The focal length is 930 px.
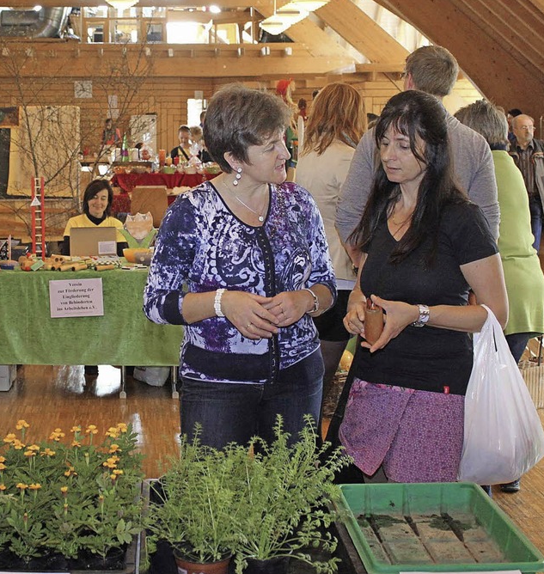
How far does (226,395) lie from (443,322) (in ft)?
1.71

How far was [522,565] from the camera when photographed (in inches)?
59.8

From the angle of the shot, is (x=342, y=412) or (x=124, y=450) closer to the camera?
(x=124, y=450)

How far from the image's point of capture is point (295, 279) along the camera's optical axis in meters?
2.20

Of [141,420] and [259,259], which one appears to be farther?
[141,420]

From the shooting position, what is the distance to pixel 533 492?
4.04 meters

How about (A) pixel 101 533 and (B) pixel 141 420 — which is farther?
(B) pixel 141 420

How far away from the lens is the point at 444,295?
2159mm

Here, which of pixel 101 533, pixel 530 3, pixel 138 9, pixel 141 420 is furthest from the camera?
pixel 138 9

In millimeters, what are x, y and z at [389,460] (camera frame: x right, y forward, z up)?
(278, 2208, -409)

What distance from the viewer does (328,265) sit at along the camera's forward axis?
2307 mm

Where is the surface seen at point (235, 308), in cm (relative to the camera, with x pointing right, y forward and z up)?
(-8, 203, -5)

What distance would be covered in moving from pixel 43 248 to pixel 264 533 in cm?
431

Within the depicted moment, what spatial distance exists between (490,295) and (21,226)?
32.0 feet

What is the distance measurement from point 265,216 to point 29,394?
12.4 ft

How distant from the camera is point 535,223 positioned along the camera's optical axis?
30.0 feet

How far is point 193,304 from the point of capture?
81.6 inches

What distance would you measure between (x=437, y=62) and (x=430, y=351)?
3.66ft

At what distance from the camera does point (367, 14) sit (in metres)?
14.6

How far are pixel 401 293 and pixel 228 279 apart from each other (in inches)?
15.9

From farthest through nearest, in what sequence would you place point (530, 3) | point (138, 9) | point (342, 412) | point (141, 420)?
1. point (138, 9)
2. point (530, 3)
3. point (141, 420)
4. point (342, 412)

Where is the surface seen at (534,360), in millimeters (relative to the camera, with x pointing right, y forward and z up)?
(1694, 6023, -473)

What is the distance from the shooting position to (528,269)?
3523 millimetres
